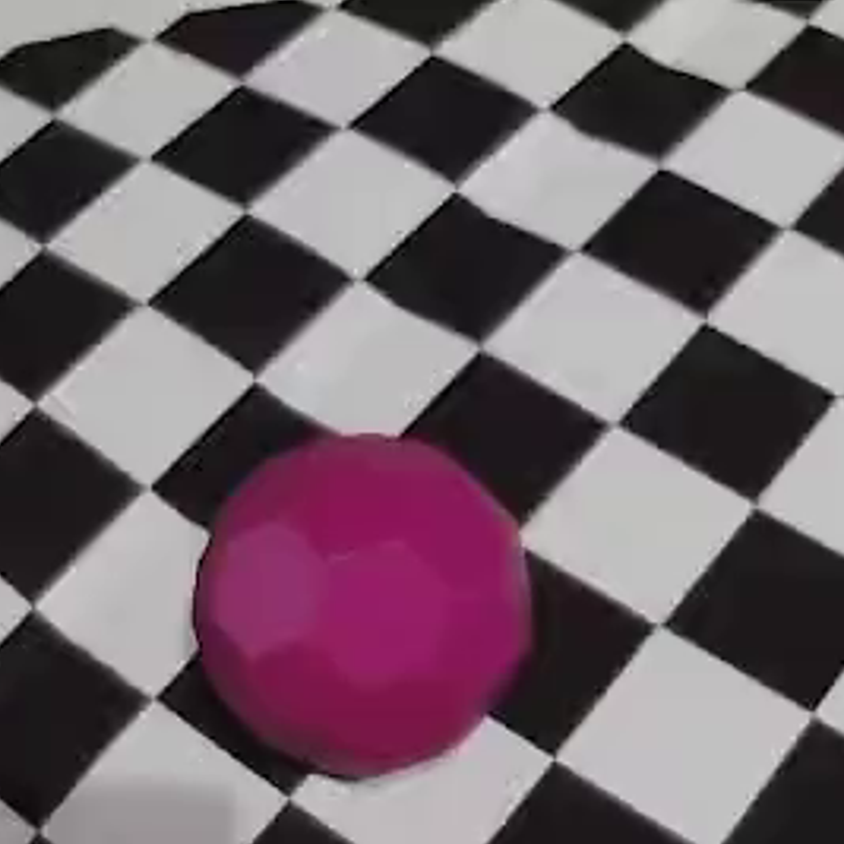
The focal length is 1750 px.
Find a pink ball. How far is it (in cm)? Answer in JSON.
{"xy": [365, 602], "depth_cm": 16.1}
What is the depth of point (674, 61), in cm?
24.4
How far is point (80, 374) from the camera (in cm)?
21.1
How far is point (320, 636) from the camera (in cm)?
16.2
